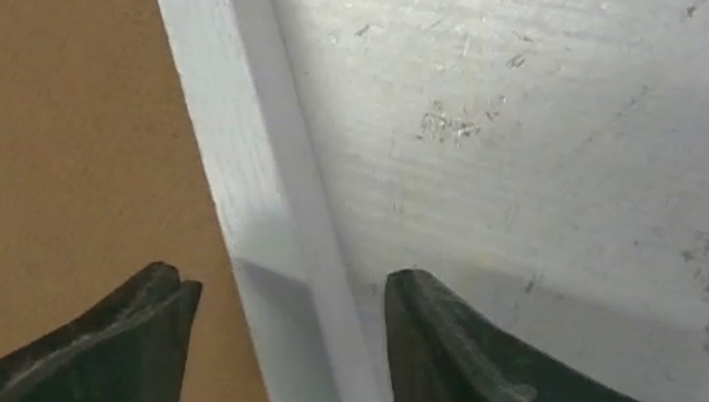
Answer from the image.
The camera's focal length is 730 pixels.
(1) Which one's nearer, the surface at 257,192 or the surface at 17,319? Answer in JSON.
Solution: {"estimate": "surface at 257,192"}
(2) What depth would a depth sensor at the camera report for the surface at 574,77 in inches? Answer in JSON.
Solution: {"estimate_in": 6.5}
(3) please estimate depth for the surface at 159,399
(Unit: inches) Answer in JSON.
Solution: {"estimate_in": 4.6}
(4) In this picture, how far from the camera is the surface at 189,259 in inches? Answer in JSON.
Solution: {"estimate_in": 6.9}
